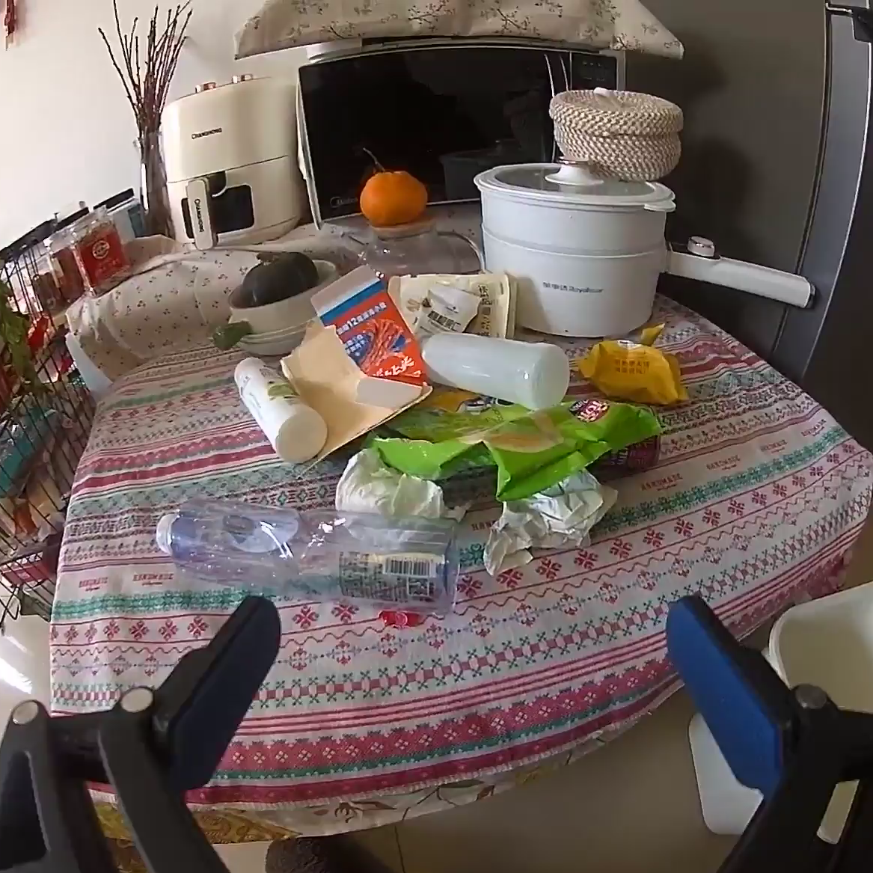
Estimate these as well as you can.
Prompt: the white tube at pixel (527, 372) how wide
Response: 4.6 cm.

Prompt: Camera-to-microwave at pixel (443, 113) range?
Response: 47.4 cm.

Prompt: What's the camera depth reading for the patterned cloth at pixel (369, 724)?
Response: 23.6 cm.

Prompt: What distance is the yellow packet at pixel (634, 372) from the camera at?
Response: 42.9 cm.

